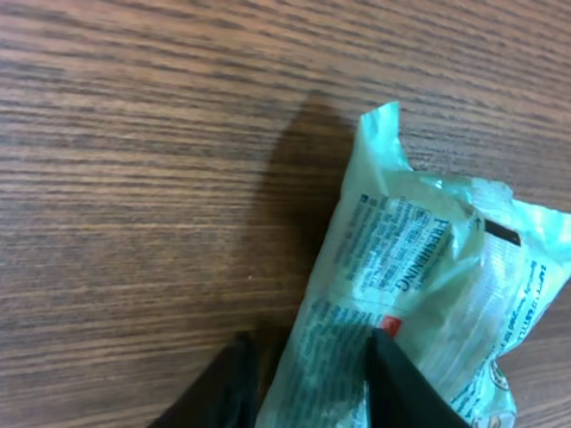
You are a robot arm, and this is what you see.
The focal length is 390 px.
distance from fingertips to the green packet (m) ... 0.040
